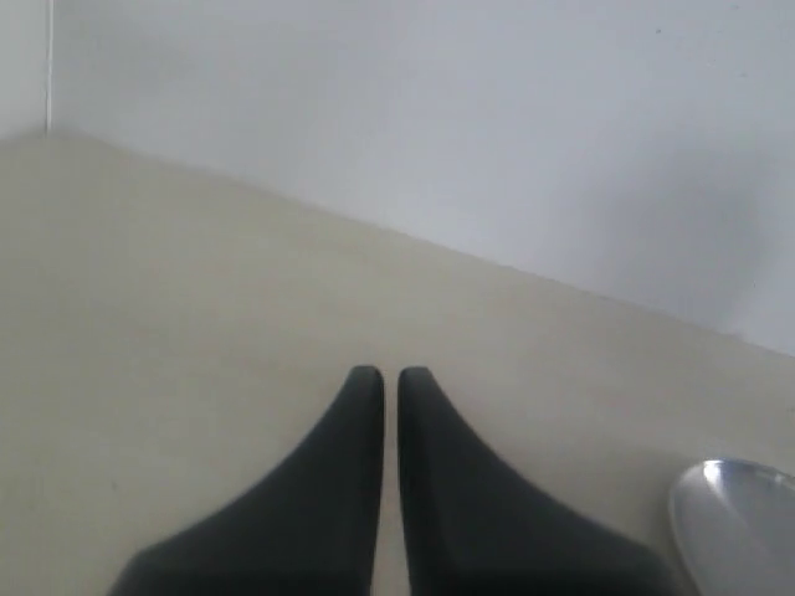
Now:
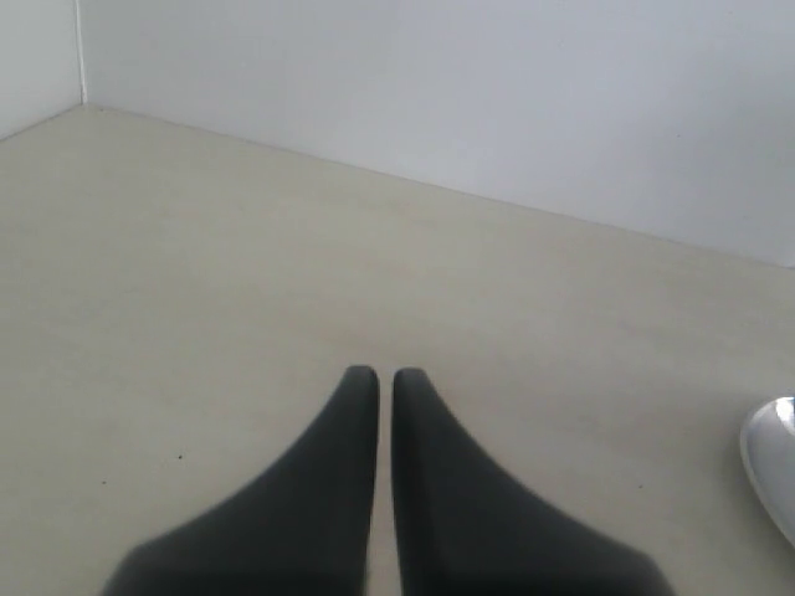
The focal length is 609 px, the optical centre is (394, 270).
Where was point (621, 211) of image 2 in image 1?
[573, 268]
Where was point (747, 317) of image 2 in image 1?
[682, 380]
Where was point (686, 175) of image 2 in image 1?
[635, 240]
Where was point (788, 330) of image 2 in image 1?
[719, 396]
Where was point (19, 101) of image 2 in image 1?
out of view
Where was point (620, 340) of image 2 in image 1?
[563, 393]
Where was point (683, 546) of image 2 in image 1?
out of view
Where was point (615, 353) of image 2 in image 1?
[558, 405]
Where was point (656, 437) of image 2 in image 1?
[591, 491]
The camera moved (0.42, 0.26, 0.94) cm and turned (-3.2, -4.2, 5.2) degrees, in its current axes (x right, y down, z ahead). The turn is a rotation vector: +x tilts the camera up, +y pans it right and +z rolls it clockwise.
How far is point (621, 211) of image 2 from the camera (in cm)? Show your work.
Same point in image 1: (573, 268)
Lens distortion: small
With the camera's turn undone = (573, 268) rotated by (3.2, 4.2, -5.2) degrees = (621, 215)
Disparity in y = 215 - 211 = 4 px, too small to triangulate
Depth ≈ 66.9 cm
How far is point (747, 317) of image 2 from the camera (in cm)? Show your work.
Same point in image 1: (682, 380)
Lens distortion: small
With the camera's turn undone = (682, 380) rotated by (3.2, 4.2, -5.2) degrees = (744, 319)
Disparity in x = 744 - 747 = -3 px, too small to triangulate
Depth ≈ 56.3 cm
